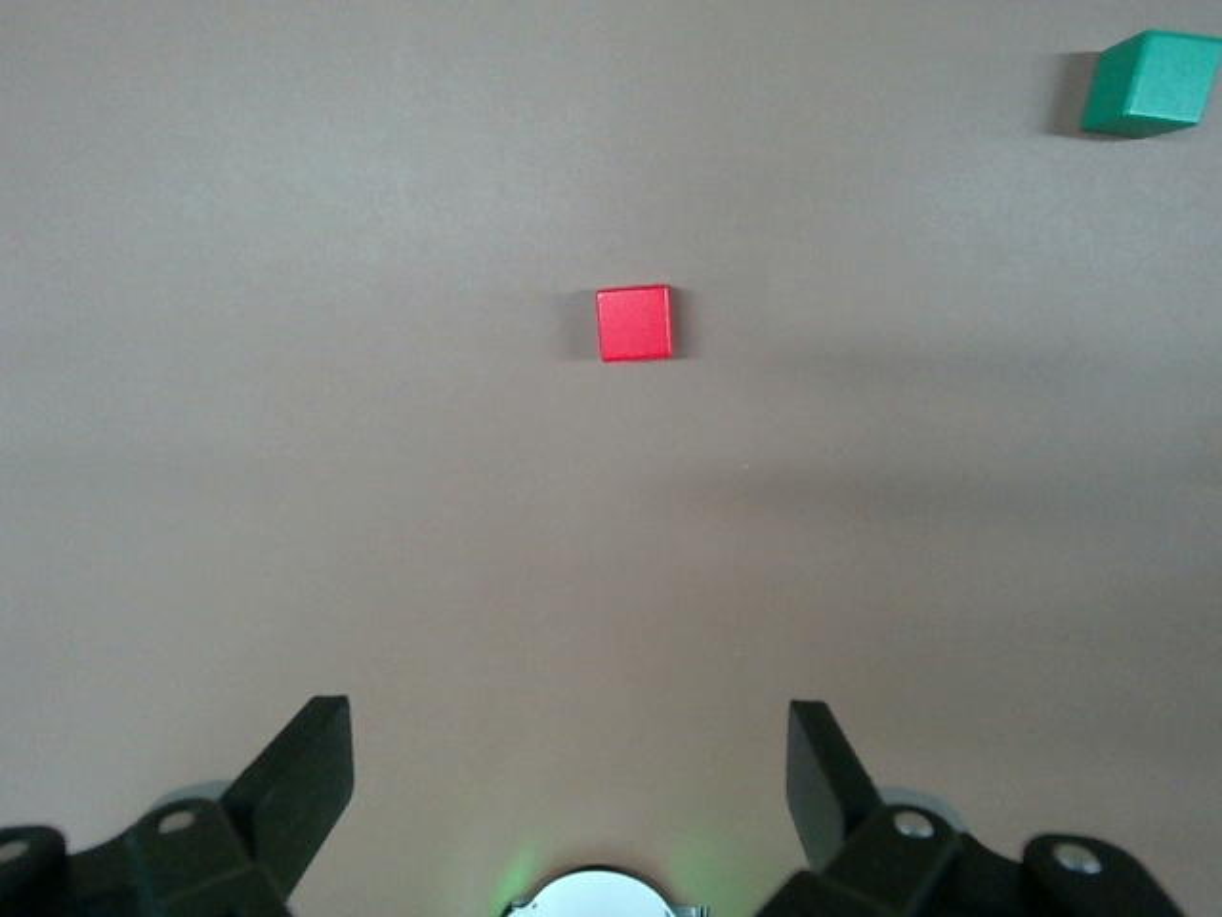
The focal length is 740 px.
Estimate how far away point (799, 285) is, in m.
0.548
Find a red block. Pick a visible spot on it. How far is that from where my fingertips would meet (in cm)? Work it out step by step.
Where the fingertips would meet: at (570, 746), depth ≈ 16.4 cm
Red block: at (634, 314), depth ≈ 50.9 cm
Ahead = object depth - fingertip depth = 50.9 - 16.4 = 34.5 cm
Right of the fingertips ≈ 2.3 cm
Down from the fingertips ≈ -16.7 cm
Total distance = √(ahead² + right² + down²) = √(34.5² + 2.3² + (-16.7)²) = 38.4 cm
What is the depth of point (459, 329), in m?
0.569
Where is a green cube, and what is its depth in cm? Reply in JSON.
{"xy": [1156, 77], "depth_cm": 45.7}
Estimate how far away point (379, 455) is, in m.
0.599
